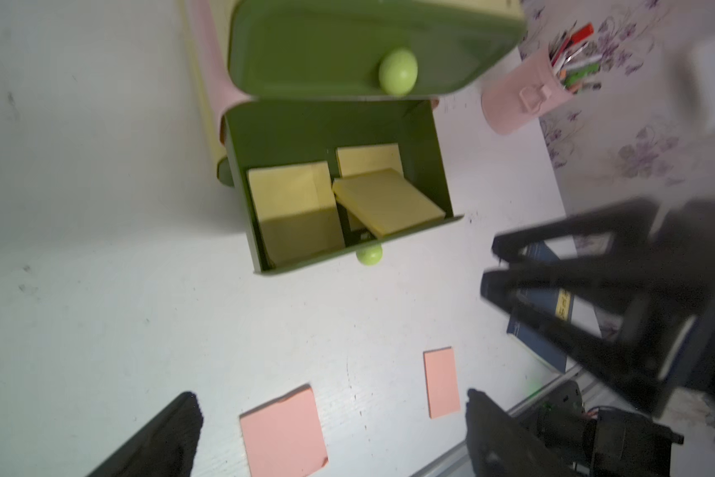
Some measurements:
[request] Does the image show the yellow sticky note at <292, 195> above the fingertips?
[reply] Yes
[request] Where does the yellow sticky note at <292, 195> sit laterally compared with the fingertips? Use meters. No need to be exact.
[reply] 0.04 meters to the left
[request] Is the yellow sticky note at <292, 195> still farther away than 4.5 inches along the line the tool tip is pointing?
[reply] Yes
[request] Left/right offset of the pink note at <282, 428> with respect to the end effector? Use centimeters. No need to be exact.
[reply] 6 centimeters to the left
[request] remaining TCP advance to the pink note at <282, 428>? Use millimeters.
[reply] 117 millimeters
